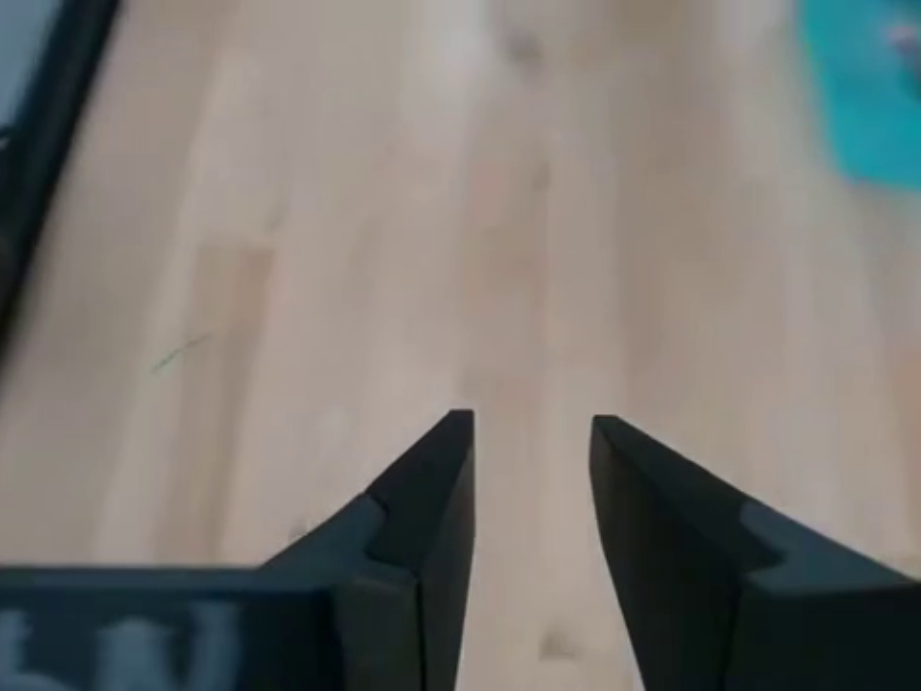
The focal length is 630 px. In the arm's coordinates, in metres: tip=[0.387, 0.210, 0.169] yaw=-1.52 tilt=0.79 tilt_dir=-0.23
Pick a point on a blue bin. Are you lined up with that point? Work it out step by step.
Blue bin: pixel (906, 146)
Spot straight below the gripper: (375, 540)
Offset right in the image: about 0.338 m
Offset up in the image: about 0.260 m
Image right, in the arm's axes = (cos(yaw), sin(yaw)) = (cos(-1.52), sin(-1.52)) = (0.051, -0.999)
Image up, in the arm's axes = (-sin(yaw), cos(yaw)) = (0.999, 0.051)
Move = offset right * image right + offset up * image up = 0.338 * (0.051, -0.999) + 0.260 * (0.999, 0.051) = (0.277, -0.324) m
New position = tip + move = (0.387, 0.210) + (0.277, -0.324) = (0.664, -0.114) m
Length of the move = sqrt(0.277^2 + (-0.324)^2) = 0.426 m
Lined up (within 0.02 m)? 0.426 >= 0.02, so no
